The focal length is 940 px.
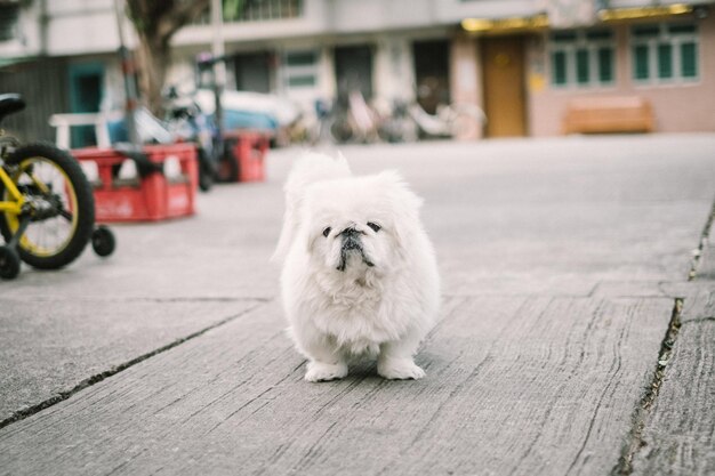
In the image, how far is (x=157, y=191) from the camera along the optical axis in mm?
9219

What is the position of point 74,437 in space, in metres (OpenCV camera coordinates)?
(-0.93, 0.66, 3.09)

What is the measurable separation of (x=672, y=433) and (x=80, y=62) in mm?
31276

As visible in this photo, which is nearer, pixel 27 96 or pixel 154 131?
pixel 154 131

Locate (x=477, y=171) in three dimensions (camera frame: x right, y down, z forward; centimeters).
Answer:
(179, -98, 1398)

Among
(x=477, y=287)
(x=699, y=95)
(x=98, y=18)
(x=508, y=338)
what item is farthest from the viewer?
(x=98, y=18)

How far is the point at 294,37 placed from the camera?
96.0ft

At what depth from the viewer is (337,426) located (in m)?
3.11

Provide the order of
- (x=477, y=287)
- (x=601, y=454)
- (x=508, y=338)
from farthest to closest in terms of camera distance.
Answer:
1. (x=477, y=287)
2. (x=508, y=338)
3. (x=601, y=454)

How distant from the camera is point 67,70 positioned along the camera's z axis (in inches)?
1252

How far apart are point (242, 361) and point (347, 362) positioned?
0.53 meters

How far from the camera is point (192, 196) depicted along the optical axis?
9.80 m

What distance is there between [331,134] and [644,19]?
30.0ft

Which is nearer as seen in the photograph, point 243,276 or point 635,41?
point 243,276

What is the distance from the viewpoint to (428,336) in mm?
4344

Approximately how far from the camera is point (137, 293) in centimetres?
564

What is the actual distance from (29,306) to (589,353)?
10.3 feet

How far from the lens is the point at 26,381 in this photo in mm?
3771

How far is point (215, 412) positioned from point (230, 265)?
3328 millimetres

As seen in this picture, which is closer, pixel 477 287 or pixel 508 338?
pixel 508 338

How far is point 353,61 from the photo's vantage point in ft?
96.6

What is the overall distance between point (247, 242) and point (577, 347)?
4143 mm

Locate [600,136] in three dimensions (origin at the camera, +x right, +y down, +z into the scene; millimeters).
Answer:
(6532, -2736, 25328)
